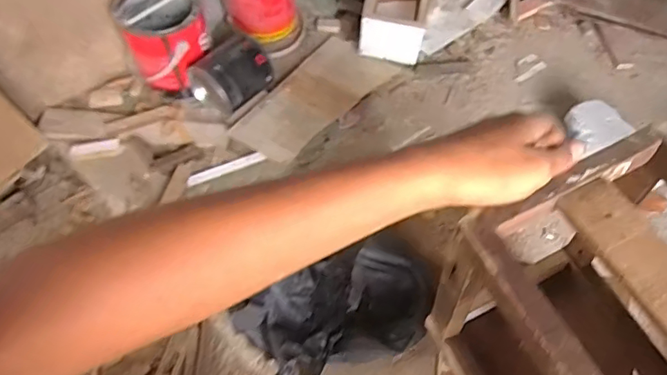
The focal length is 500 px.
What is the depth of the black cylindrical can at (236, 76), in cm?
94.2
